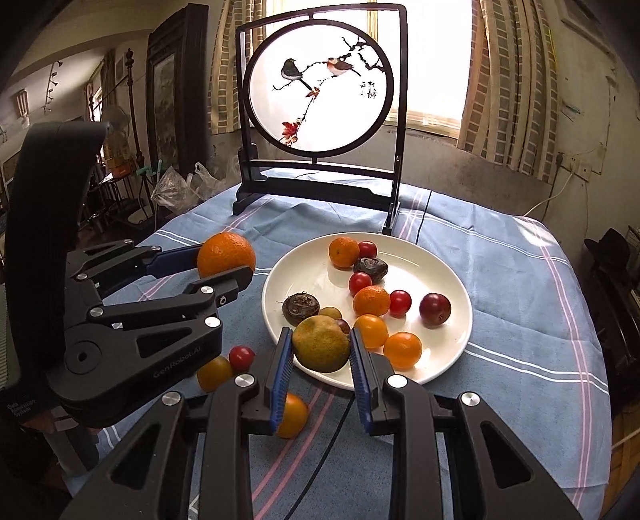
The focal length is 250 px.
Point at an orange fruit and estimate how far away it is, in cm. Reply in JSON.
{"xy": [225, 251], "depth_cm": 15.9}
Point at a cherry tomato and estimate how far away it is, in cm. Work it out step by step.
Pixel: (401, 299)
Edges: (399, 317), (401, 290)
Span in the image = sqrt((401 - 399)**2 + (317 - 290)**2) = 27 px
Actual span ~ 3.2 cm
Distance from the camera = focal length * actual span / span in the image = 250 * 3.2 / 27 = 29.6 cm
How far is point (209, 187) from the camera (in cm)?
120.1
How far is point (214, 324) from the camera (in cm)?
10.0
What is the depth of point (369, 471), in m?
0.156
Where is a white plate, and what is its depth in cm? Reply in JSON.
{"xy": [416, 271], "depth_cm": 34.2}
